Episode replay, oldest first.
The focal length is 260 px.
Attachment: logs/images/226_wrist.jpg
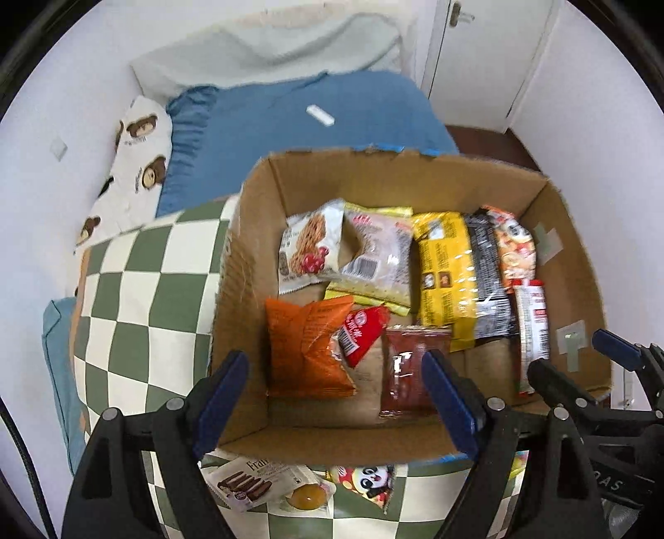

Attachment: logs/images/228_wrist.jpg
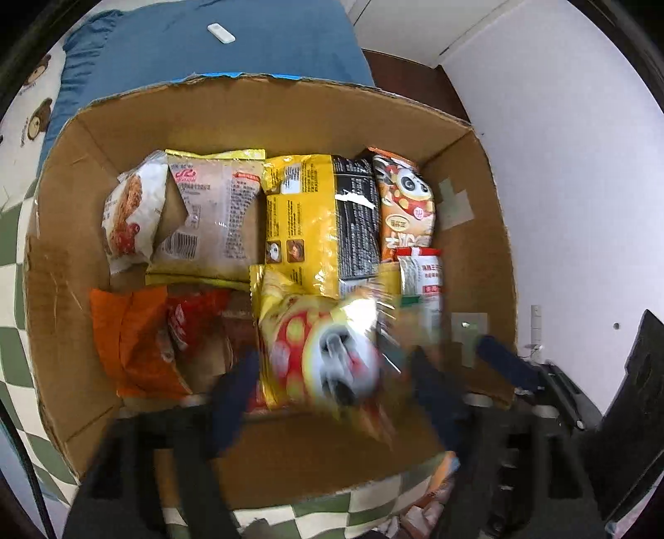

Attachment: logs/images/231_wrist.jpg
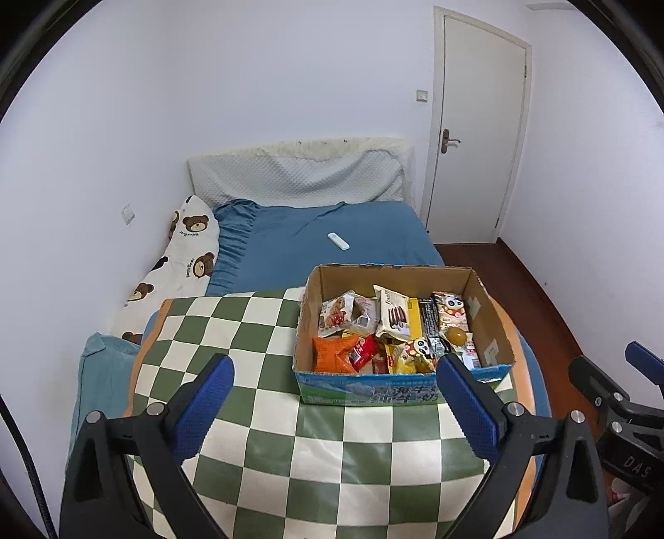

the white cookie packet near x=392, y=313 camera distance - 44.9 cm
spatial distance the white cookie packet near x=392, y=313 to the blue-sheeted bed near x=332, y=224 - 110.5 cm
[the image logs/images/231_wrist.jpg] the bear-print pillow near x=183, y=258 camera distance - 114.3 cm
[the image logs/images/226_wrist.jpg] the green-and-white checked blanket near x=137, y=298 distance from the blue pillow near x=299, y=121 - 91.4 cm
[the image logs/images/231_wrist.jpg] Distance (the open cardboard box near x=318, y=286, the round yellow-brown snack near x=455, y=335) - 28.9 cm
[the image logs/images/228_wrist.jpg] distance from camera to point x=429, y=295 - 23.4 cm
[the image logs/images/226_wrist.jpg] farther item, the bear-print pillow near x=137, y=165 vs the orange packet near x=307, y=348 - the bear-print pillow
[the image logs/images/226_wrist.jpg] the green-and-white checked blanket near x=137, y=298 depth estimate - 26.9 cm
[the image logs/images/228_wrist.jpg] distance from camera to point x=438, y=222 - 23.9 cm
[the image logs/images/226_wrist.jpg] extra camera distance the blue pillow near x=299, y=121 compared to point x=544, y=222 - 65.6 cm
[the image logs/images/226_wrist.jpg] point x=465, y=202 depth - 26.2 cm
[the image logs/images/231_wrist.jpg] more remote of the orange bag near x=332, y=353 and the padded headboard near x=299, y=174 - the padded headboard
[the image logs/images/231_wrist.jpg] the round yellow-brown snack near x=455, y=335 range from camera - 43.3 cm
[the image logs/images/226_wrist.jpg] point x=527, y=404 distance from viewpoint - 19.3 cm
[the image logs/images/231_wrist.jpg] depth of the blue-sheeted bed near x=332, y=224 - 148.0 cm
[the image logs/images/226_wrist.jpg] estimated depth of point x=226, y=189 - 76.9 cm
